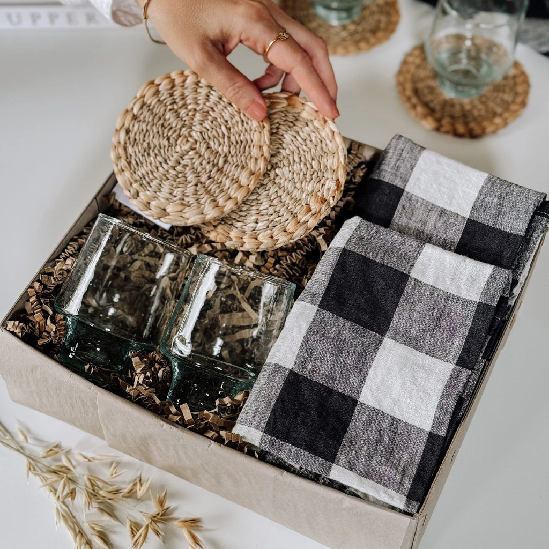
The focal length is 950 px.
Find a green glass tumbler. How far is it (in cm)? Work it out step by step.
Pixel: (118, 295)
Opposite edges: (77, 371), (150, 235)
Size in the image = sqrt((150 - 77)^2 + (371 - 235)^2) = 154 px
True size ≈ 8.8 cm
Depth = focal length * true size / size in the image = 950 * 8.8 / 154 = 54.3 cm
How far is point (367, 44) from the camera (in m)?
0.667
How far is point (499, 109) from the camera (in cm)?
63.7
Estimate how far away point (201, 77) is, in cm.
55.9
